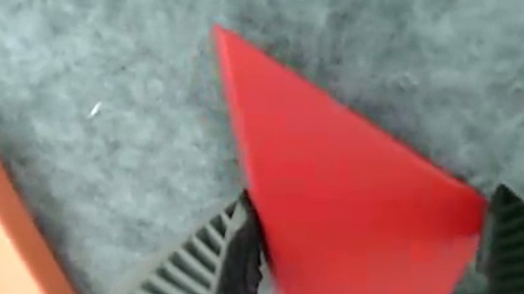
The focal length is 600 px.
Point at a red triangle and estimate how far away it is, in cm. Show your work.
Pixel: (372, 233)
Edges: (267, 243), (477, 193)
Apparent span = sqrt((477 - 267)**2 + (243 - 193)**2) = 216 px
Physical span ~ 4.2 cm
Distance from the camera = focal length * physical span / apparent span = 600 * 4.2 / 216 = 11.7 cm
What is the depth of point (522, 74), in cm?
11.7
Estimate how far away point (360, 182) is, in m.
0.112
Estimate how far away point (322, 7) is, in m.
0.110
